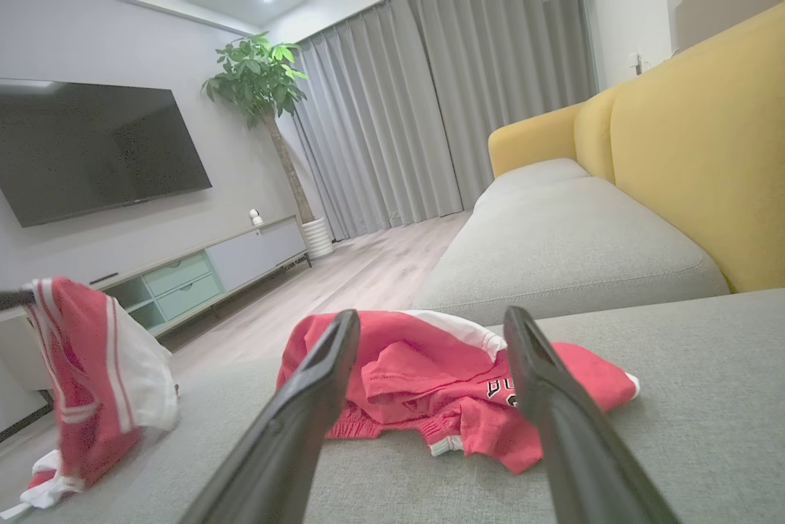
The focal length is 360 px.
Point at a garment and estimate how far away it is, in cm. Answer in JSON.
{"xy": [84, 378], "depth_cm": 37.8}
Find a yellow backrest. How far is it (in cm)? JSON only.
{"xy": [762, 145], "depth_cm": 45.6}
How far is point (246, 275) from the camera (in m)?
2.591
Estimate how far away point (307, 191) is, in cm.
401.0
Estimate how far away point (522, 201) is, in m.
1.285
